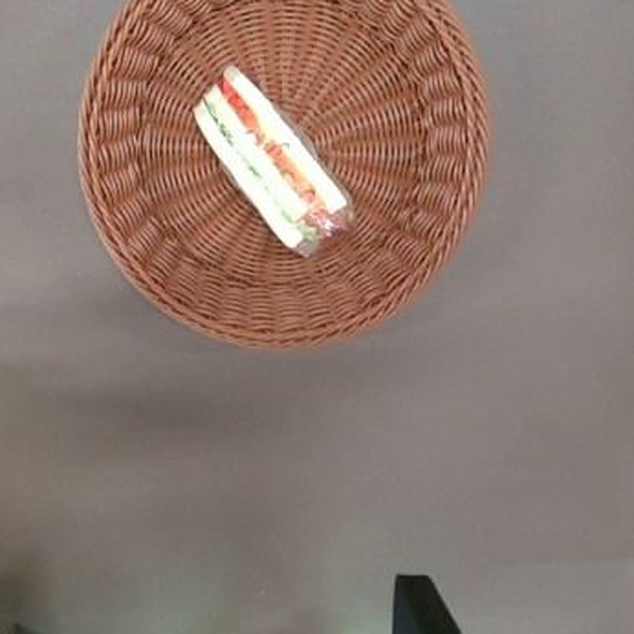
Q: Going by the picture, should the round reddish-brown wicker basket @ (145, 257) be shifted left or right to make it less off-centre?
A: Right
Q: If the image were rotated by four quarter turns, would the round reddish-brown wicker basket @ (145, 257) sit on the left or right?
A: Left
